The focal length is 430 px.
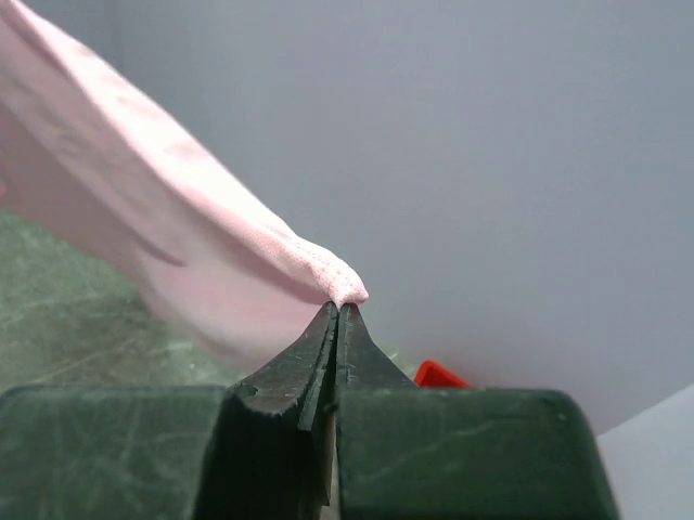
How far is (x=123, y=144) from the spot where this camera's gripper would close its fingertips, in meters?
0.12

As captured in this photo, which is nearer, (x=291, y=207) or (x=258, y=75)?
(x=258, y=75)

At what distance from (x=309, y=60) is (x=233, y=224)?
1.939 feet

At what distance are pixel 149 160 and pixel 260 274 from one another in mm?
66

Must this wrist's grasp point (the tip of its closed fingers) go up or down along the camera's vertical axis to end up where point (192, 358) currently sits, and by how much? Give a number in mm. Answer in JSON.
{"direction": "down", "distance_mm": 156}

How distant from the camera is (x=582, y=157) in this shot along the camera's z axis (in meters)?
0.54

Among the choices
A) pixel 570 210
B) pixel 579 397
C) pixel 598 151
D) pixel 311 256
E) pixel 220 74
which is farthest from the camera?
pixel 220 74

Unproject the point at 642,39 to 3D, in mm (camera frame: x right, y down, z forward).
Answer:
(309, -236, 455)

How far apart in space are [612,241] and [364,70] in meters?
0.42

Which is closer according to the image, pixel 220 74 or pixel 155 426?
pixel 155 426

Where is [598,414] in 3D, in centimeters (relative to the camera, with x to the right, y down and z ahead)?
(40.8, 26.3, 71.0)

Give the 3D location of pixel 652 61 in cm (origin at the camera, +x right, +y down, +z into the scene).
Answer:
(32.3, -21.4, 45.9)

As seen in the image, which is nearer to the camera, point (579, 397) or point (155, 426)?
point (155, 426)

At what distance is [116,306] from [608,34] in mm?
836

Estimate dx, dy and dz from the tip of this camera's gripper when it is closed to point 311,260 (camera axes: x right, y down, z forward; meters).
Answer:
(-0.011, -0.017, 0.009)

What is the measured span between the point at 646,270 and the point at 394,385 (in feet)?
2.04

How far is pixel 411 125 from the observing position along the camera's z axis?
2.097 ft

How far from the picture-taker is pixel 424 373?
30.69 inches

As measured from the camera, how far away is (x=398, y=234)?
745 mm

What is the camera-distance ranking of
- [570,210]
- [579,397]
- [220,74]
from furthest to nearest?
[220,74]
[579,397]
[570,210]

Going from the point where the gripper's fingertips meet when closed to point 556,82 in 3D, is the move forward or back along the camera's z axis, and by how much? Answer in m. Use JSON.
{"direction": "forward", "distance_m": 0.365}

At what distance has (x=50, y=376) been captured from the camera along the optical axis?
2.115ft

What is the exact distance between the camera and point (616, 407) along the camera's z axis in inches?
27.02

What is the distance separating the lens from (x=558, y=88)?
516 millimetres

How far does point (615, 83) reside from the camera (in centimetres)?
48.5

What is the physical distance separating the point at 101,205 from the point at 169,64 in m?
0.78

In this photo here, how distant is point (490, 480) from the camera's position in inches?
1.16
